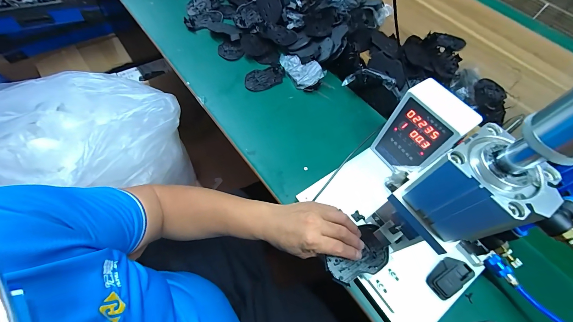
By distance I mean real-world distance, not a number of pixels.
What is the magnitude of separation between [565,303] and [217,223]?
0.684 m

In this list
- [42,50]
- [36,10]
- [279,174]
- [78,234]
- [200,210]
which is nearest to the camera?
[78,234]

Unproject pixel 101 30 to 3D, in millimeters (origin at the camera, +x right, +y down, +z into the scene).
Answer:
(-875, -617, 1186)

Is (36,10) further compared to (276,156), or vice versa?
(36,10)

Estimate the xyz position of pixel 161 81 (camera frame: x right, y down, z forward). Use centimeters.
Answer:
(-58.6, -37.6, 118.0)

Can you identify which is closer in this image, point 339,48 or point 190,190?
point 190,190

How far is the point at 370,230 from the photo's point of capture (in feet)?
1.390

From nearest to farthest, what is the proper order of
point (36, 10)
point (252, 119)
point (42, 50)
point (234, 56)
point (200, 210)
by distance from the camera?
point (200, 210) < point (252, 119) < point (234, 56) < point (36, 10) < point (42, 50)

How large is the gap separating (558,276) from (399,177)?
0.536 m

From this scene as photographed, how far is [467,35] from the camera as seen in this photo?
2.705ft

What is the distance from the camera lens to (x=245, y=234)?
420 mm

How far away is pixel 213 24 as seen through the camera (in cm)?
77.4

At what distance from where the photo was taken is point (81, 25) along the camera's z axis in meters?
1.146

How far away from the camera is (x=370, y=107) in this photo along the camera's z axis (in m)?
0.639

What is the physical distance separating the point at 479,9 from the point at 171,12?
1.067 m

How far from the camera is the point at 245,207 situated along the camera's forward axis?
0.429 meters

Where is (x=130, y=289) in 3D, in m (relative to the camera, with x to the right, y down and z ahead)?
(-0.176, 0.145, 0.283)

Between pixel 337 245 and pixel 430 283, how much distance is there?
7.55 inches

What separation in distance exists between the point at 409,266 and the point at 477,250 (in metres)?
0.115

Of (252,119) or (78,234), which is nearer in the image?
(78,234)

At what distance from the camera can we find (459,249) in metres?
0.452

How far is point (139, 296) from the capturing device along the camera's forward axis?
290 mm

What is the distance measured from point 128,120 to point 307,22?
1.972 feet
